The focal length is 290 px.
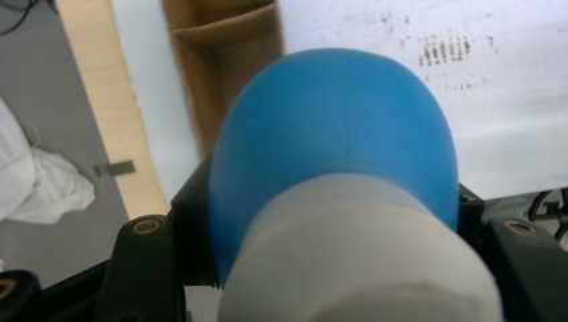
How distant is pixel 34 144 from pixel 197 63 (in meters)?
1.225

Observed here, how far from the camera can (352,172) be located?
2.90 inches

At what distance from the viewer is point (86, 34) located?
1.396ft

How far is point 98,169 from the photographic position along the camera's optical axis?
0.501 m

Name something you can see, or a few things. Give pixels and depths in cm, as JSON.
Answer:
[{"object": "blue bottle", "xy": [334, 134], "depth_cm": 7.7}]

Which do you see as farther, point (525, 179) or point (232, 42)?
point (525, 179)

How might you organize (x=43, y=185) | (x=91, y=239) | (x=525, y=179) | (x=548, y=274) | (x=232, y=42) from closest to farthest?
(x=548, y=274) < (x=232, y=42) < (x=525, y=179) < (x=43, y=185) < (x=91, y=239)

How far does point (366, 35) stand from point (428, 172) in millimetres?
374

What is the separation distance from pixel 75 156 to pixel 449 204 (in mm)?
1385

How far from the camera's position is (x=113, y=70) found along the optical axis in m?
0.437

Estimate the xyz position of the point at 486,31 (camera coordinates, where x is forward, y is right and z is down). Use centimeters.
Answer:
(39.9, 28.3, -17.9)

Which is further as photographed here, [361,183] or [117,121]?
[117,121]

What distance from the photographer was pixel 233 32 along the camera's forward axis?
30.7 cm

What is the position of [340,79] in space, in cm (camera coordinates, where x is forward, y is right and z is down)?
(8.3, 1.7, -2.3)

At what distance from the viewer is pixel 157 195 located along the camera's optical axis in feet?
1.611

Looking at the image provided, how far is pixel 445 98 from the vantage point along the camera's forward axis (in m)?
0.422

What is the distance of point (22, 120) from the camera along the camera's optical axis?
3.710 feet

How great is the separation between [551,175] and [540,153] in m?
0.042
